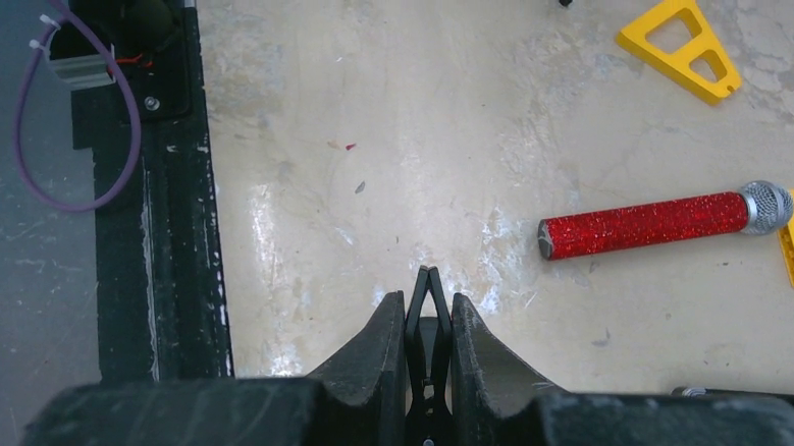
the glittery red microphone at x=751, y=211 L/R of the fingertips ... right
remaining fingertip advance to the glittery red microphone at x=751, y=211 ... 0.213 m
